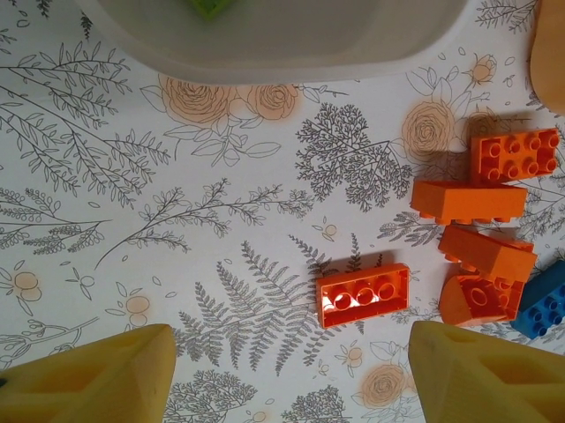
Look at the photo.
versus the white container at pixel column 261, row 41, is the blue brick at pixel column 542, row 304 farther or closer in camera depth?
farther
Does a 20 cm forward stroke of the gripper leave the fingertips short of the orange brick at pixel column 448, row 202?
no
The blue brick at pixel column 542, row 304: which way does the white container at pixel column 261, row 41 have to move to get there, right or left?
right
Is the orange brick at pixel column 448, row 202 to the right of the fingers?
yes
